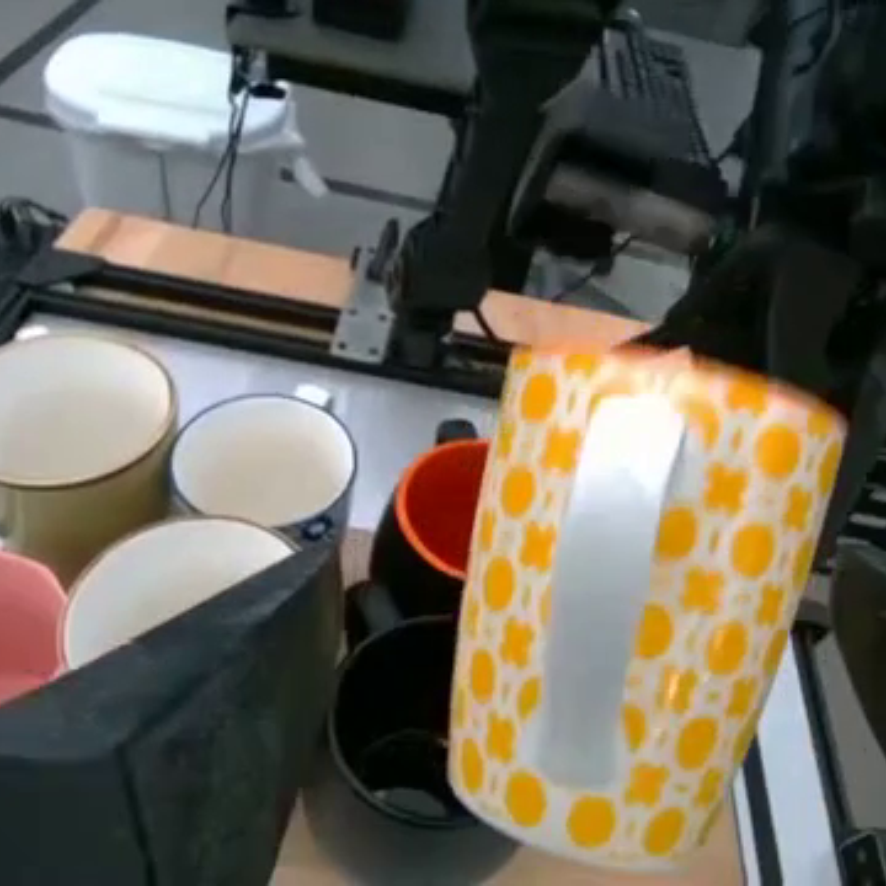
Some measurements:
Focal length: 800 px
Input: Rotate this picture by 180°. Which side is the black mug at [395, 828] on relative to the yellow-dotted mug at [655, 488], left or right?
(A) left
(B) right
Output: (B)
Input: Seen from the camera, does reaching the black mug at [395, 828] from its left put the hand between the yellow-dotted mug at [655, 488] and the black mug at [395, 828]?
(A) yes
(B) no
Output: (B)
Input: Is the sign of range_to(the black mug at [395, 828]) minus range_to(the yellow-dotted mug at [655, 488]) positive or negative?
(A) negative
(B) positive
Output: (B)
